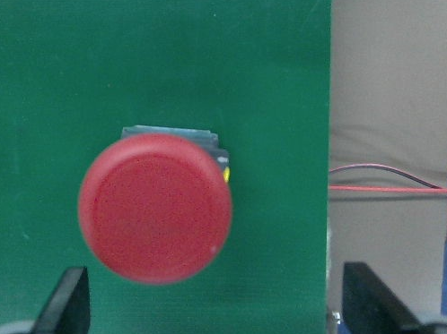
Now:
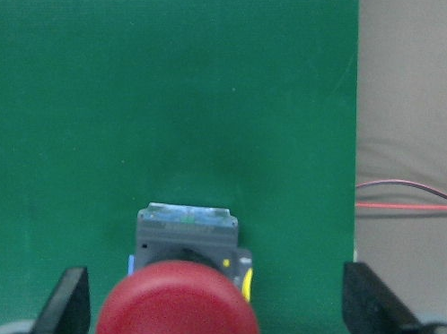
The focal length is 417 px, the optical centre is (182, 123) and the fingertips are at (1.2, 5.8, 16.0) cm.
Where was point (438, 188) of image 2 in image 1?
[411, 172]
